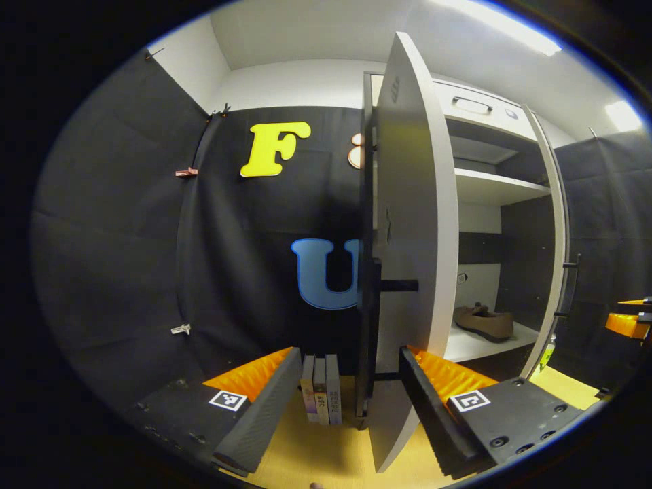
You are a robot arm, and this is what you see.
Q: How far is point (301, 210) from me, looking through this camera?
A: About 0.887 m.
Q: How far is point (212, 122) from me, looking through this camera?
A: About 0.826 m.
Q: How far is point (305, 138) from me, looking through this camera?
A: About 0.901 m.
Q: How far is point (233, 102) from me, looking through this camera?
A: About 0.876 m.
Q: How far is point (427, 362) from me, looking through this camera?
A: About 0.102 m.
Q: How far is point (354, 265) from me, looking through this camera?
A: About 0.869 m.
